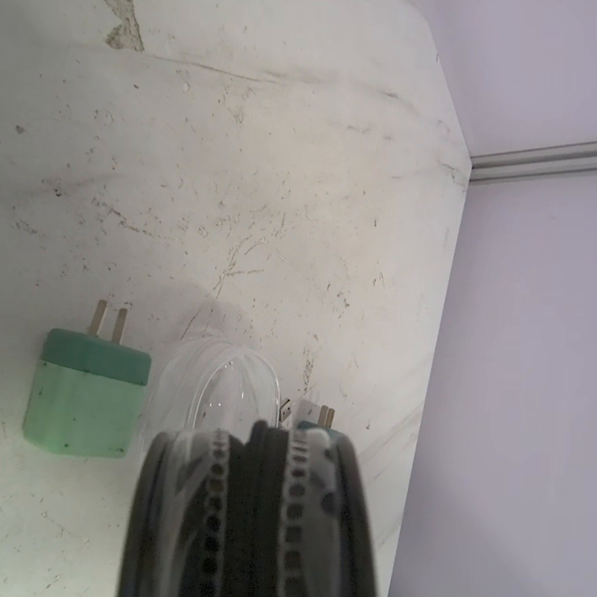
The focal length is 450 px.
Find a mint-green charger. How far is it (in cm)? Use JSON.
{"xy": [85, 401], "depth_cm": 18.1}
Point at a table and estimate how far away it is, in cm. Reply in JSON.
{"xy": [249, 171], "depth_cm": 28.4}
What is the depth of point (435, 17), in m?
0.498
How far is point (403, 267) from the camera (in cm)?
51.8
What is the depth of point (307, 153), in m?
0.332
